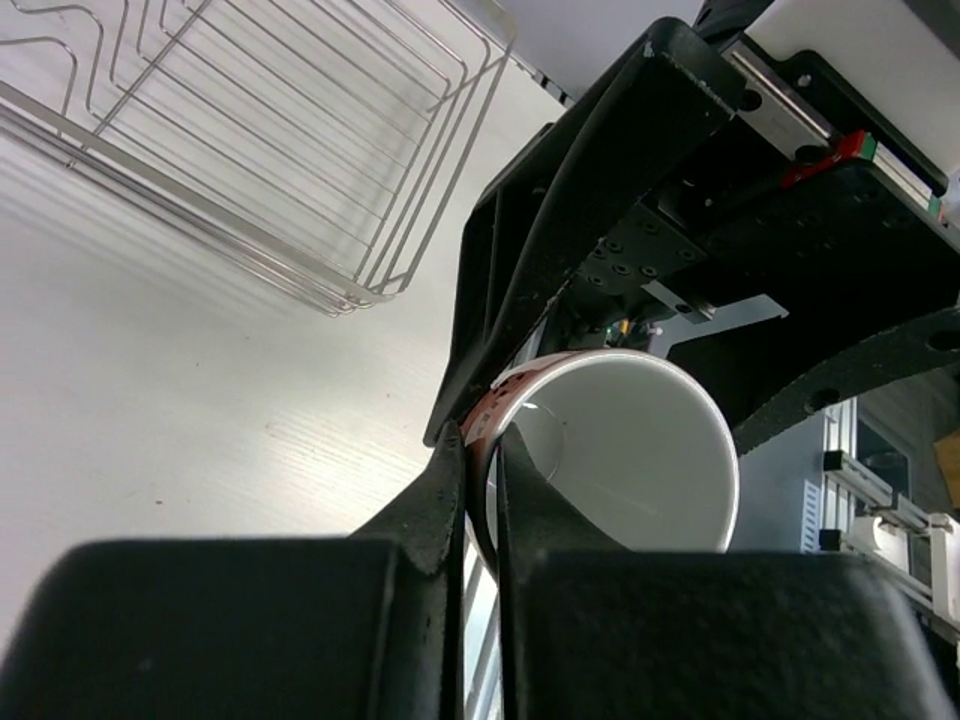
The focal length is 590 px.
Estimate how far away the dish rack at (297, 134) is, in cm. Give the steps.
Real span ≈ 34.2 cm
Opposite edges: (45, 157), (465, 157)
Apparent span = 465 − 45 = 420 px
Depth = focal length × real span / apparent span = 590 × 34.2 / 420 = 48.0 cm
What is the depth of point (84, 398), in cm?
36.7
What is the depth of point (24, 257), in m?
0.366
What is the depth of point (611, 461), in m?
0.182
